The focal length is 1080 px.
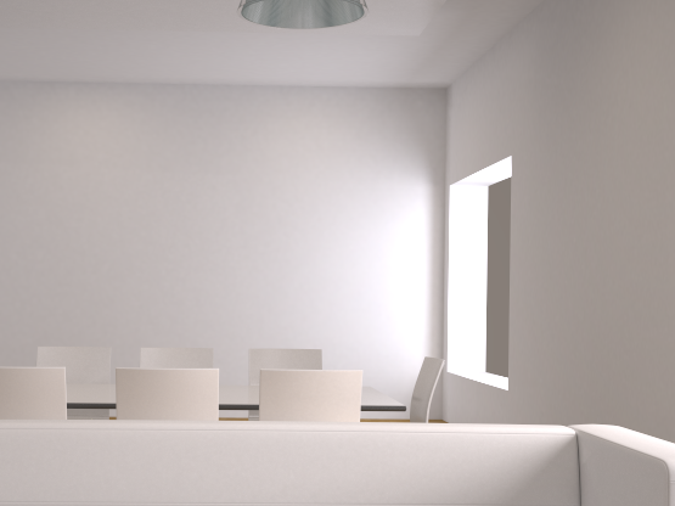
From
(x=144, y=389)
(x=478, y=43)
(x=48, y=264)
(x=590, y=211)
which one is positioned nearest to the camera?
(x=144, y=389)

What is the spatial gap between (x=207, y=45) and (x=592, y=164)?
3.96m

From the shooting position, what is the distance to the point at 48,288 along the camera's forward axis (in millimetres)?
11072

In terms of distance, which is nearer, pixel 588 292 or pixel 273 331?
pixel 588 292

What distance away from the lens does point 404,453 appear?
3.30m

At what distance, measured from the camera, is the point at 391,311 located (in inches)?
452

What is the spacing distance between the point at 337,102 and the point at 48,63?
3.04 metres

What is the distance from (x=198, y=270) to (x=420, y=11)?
14.3ft

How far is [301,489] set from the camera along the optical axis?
127 inches

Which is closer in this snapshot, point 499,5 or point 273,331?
point 499,5

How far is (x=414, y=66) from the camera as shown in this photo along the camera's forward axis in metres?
10.5

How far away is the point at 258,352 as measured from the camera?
22.8 feet

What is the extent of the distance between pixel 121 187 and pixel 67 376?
472 centimetres

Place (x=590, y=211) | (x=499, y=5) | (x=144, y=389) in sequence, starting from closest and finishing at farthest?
(x=144, y=389) → (x=590, y=211) → (x=499, y=5)

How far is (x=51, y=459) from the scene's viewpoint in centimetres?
317

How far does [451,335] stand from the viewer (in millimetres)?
11304

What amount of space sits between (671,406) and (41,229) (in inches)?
285

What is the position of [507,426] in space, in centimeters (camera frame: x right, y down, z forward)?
(53, 54, 341)

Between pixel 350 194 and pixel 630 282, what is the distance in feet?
17.5

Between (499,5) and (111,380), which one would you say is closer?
(499,5)

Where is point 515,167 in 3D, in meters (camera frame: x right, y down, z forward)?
(1.43, -0.69, 8.95)

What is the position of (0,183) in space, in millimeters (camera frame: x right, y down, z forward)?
(-3515, -734, 11065)

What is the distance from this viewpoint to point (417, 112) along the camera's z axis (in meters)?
11.6
